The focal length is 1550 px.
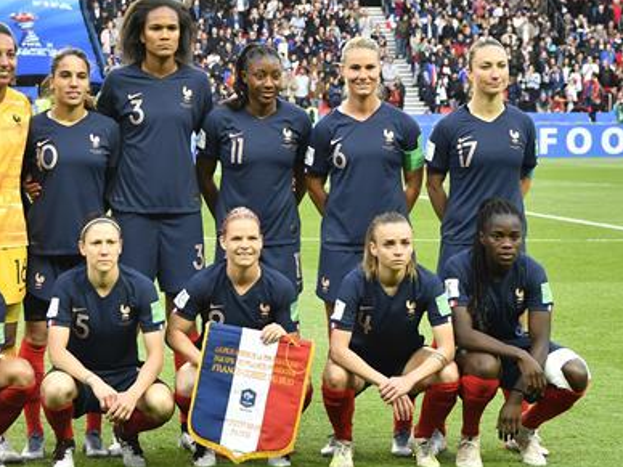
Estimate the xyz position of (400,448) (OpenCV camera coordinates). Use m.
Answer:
(0.42, 1.01, 7.35)

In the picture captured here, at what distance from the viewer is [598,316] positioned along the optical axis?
39.4 feet

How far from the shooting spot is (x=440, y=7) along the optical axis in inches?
1717

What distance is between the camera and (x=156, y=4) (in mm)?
7330

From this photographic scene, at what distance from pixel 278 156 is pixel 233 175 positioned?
24 cm

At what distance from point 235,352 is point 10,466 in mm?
1149

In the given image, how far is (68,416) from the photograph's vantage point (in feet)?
22.5

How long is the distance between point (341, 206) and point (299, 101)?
1190 inches

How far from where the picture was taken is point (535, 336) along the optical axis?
7166 millimetres

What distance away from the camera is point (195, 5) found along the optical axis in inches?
1642

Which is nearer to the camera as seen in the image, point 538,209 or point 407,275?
point 407,275

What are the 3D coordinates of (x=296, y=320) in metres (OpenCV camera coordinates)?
(-0.07, 0.41, 7.37)

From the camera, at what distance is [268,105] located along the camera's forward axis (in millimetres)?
7582

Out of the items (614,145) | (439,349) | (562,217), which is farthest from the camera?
(614,145)

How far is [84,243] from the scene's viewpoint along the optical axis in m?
6.92

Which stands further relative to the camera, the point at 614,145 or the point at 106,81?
the point at 614,145

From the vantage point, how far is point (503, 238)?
7.13 metres

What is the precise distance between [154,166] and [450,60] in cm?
3386

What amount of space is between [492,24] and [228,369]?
120 feet

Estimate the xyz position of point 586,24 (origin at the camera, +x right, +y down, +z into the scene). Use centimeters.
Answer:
(756, -576, 4304)

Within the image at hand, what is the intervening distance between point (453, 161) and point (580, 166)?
1008 inches

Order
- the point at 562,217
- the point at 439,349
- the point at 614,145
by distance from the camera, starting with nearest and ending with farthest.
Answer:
the point at 439,349
the point at 562,217
the point at 614,145
